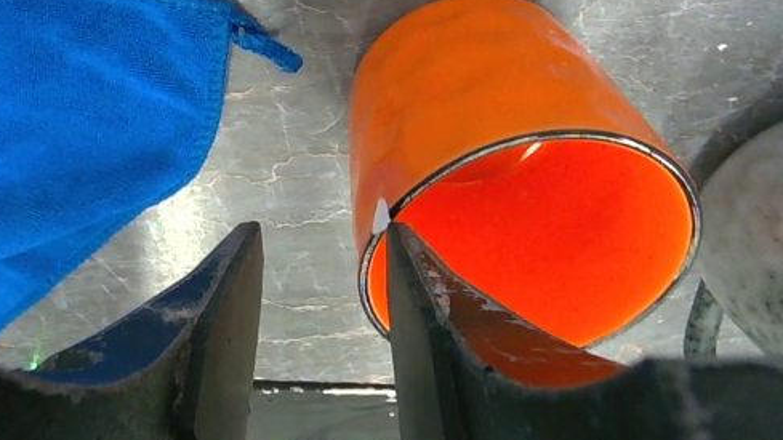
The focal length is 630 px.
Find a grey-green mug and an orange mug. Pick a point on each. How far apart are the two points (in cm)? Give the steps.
Grey-green mug: pixel (770, 237), depth ~ 20.5 cm
Orange mug: pixel (450, 92), depth ~ 15.6 cm
Difference across the image ~ 12.4 cm
Depth difference = 20.5 - 15.6 = 4.9 cm
Total distance = sqrt(difference across the image**2 + depth difference**2) = sqrt(12.4**2 + 4.9**2) = 13.3 cm
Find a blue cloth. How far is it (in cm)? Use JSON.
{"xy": [2, 143], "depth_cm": 22.6}
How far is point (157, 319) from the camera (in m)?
0.091
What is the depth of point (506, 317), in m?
0.091
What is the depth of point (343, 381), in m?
0.342
